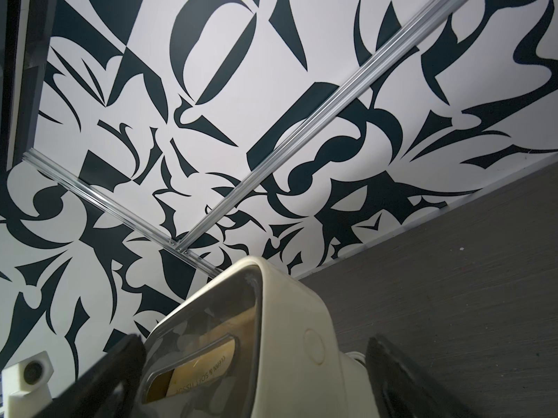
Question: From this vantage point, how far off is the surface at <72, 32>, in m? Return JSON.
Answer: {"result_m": 0.452}

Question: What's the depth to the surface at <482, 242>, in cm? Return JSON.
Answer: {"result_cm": 55.7}

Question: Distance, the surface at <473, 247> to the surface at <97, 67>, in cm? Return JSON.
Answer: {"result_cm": 92.0}

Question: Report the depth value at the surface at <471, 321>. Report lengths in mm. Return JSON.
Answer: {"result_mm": 490}

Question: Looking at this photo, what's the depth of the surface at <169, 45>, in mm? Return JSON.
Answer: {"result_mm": 464}

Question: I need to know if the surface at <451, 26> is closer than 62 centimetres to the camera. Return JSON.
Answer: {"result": true}

